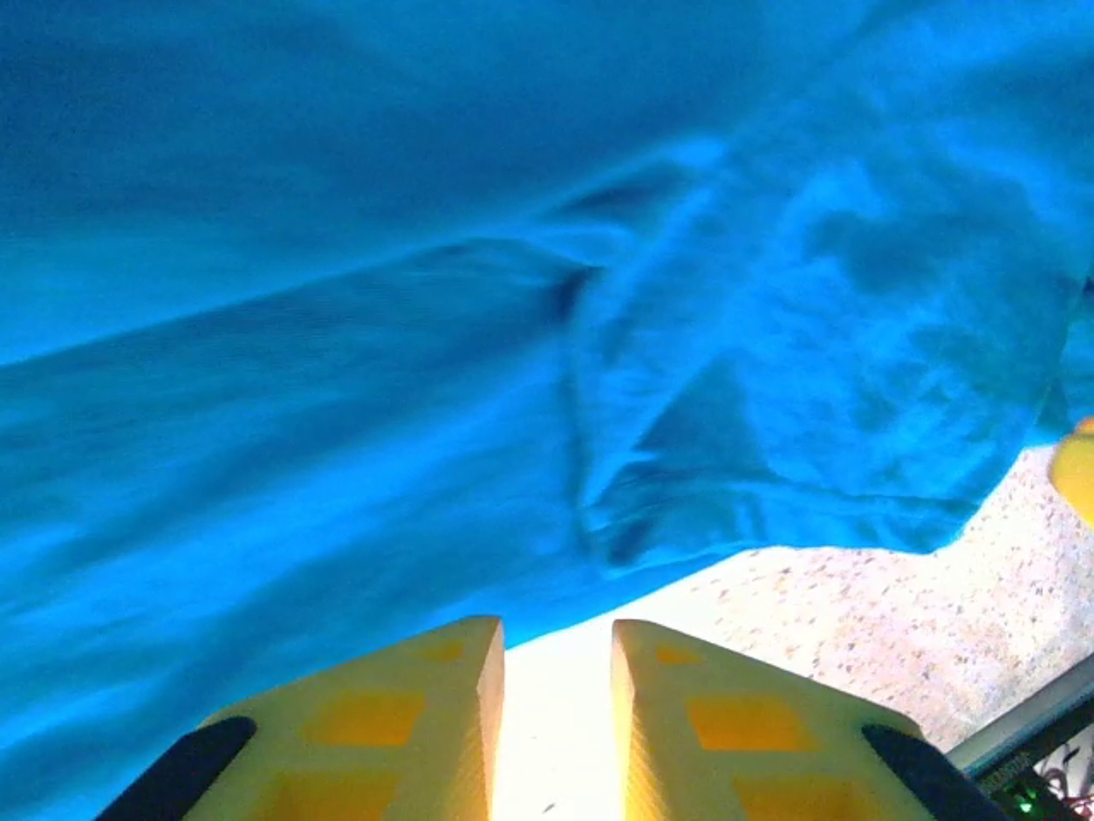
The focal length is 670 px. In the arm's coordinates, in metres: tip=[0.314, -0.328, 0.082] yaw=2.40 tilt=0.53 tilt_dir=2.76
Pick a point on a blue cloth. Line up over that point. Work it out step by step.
Blue cloth: at (419, 315)
Where the gripper would land: (427, 502)
Offset right in the picture ≈ 0.000 m
Offset up in the picture ≈ 0.041 m
Picture right, in the arm's axes = (cos(yaw), sin(yaw)) = (cos(2.40), sin(2.40)) = (-0.737, 0.675)
Picture up, in the arm's axes = (-sin(yaw), cos(yaw)) = (-0.675, -0.737)
Move = offset right · picture right + offset up · picture up = 0.000 · (-0.737, 0.675) + 0.041 · (-0.675, -0.737) = (-0.028, -0.030) m
Goal = tip + move = (0.314, -0.328) + (-0.028, -0.030) = (0.286, -0.358) m
Distance to move = √((-0.028)² + (-0.030)²) = 0.041 m
Already lined up (within 0.02 m)? 0.041 ≥ 0.02, so no
